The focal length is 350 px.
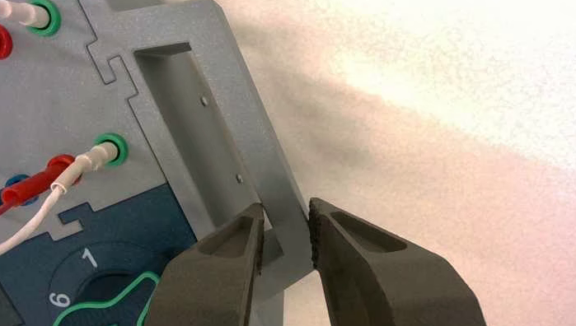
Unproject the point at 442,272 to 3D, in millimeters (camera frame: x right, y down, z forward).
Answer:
(34, 24, 80)

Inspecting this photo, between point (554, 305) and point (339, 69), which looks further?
point (554, 305)

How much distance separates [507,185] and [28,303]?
0.255m

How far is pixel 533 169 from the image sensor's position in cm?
21.0

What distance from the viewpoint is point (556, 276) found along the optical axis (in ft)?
0.758

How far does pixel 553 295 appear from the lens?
236 mm

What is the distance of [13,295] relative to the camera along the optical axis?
0.478ft

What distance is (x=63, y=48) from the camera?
0.382 feet

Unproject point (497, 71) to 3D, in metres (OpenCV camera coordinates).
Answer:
(0.111, -0.049, 0.192)

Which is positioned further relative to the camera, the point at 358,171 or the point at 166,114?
the point at 358,171

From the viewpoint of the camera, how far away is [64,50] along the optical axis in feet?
0.382

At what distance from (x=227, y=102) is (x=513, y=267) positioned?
0.704 ft

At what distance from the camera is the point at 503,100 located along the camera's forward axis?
0.197 meters

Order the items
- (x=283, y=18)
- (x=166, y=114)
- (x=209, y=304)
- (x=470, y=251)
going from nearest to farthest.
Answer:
1. (x=209, y=304)
2. (x=166, y=114)
3. (x=283, y=18)
4. (x=470, y=251)

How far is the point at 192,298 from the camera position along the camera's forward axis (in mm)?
70

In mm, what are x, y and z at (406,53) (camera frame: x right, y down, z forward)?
(63, -59, 190)

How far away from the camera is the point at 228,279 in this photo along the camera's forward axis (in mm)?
76

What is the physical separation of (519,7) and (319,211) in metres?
0.153

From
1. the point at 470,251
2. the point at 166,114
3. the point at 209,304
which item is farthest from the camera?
the point at 470,251

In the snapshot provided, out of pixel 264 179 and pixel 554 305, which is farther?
pixel 554 305

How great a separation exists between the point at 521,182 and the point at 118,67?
22.1cm

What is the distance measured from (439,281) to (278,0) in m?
0.158

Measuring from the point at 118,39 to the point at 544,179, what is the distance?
0.763 ft
